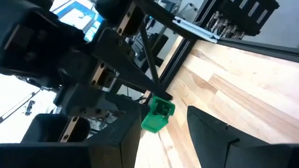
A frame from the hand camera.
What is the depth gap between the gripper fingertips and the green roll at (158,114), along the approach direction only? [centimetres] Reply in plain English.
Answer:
The approach-axis offset between the TCP and the green roll at (158,114) is 1.5 centimetres.
